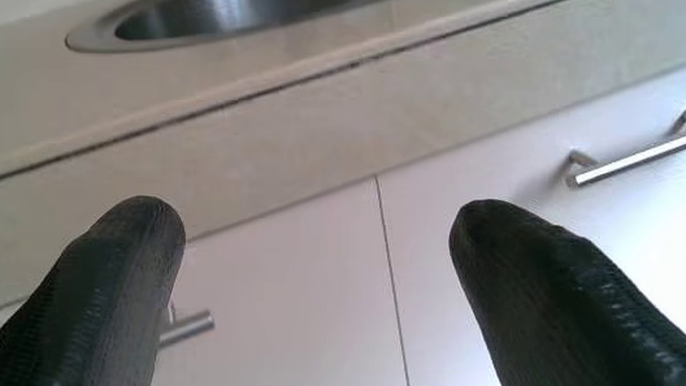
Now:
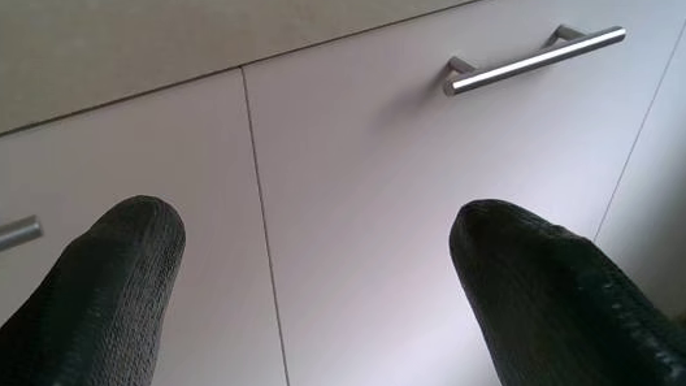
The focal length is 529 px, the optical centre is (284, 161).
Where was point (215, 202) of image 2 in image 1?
[353, 294]
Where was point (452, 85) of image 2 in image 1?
[575, 178]
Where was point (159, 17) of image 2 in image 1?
[308, 142]
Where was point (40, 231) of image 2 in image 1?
[213, 324]
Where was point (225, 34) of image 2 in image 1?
[362, 150]
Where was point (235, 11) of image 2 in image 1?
[371, 130]
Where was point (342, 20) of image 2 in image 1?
[464, 129]
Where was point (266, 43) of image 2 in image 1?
[397, 154]
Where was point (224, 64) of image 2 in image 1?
[361, 174]
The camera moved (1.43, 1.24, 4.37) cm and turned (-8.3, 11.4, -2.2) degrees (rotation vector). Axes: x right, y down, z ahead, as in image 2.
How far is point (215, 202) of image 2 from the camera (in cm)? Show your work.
In image 1: (353, 294)
Lens distortion: small
Without the rotation = (353, 294) rotated by (8.3, -11.4, 2.2) degrees = (243, 215)
Parallax in x = 243 − 215 = 28 px
Pixels from centre = 243 − 284 = -41 px
Depth = (focal length × move right − pixels from centre × move ahead) / parallax = (529 × 1.43 − (-41) × 4.37) / 28 = (756.47 − (-179.17)) / 28 = 935.64 / 28 = 33.4 cm
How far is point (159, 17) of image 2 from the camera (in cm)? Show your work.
In image 1: (308, 142)
Lens distortion: small
Without the rotation = (308, 142) rotated by (8.3, -11.4, 2.2) degrees = (204, 62)
Parallax in x = 204 − 159 = 45 px
Pixels from centre = 204 − 284 = -80 px
Depth = (focal length × move right − pixels from centre × move ahead) / parallax = (529 × 1.43 − (-80) × 4.37) / 45 = (756.47 − (-349.6)) / 45 = 1106.07 / 45 = 24.6 cm
